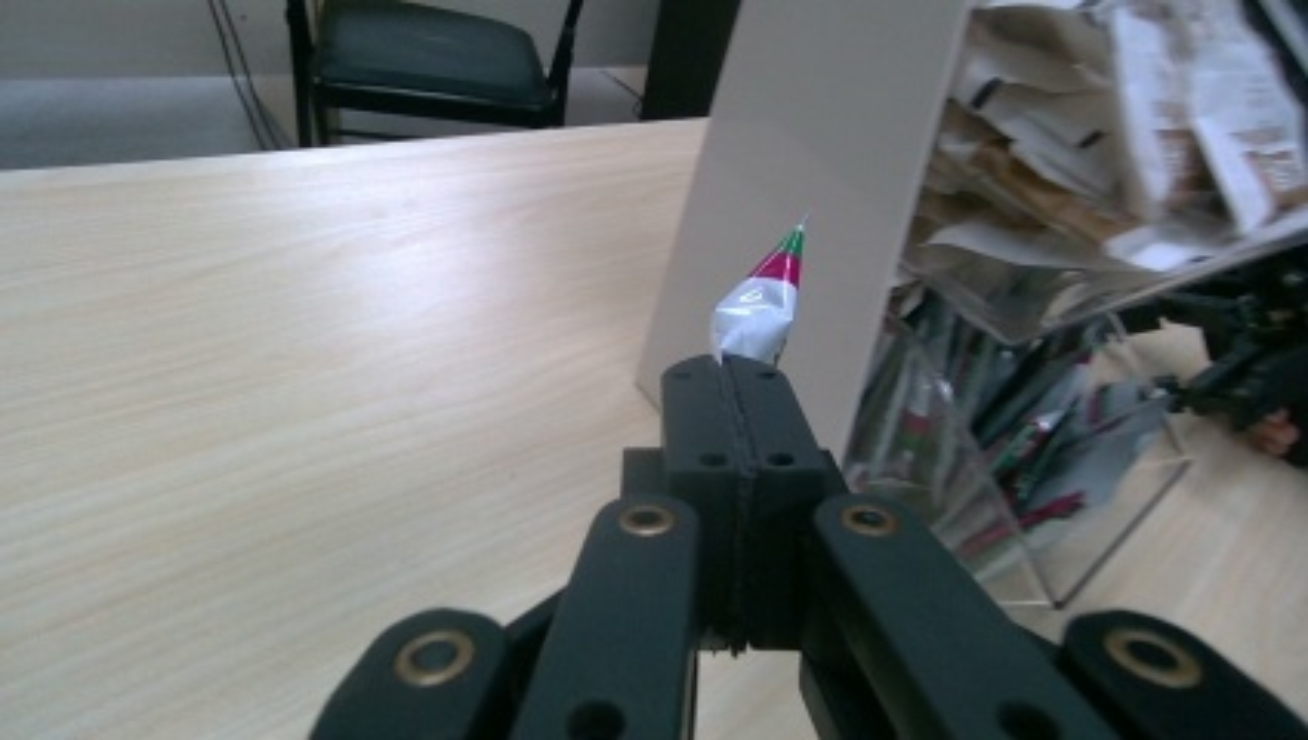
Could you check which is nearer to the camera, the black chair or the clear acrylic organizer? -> The clear acrylic organizer
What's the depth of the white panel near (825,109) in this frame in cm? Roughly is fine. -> Approx. 20 centimeters
